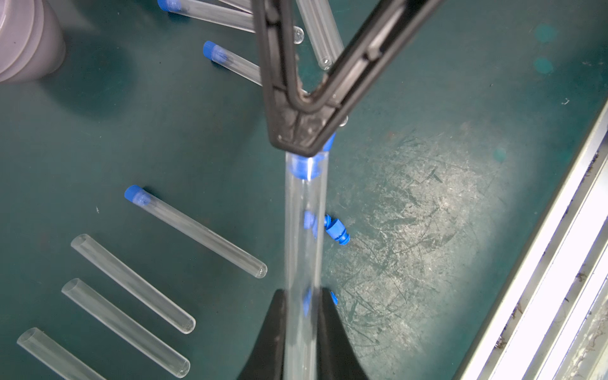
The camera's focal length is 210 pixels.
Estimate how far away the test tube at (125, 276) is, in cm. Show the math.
True span ≈ 15.7 cm
Opposite edges: (75, 237), (193, 330)
Apparent span = √((193 − 75)² + (330 − 237)²) = 150 px
Depth = focal length × true span / apparent span = 210 × 15.7 / 150 = 22.0 cm
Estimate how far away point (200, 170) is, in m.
0.216
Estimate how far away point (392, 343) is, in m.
0.191
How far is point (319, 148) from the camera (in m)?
0.065
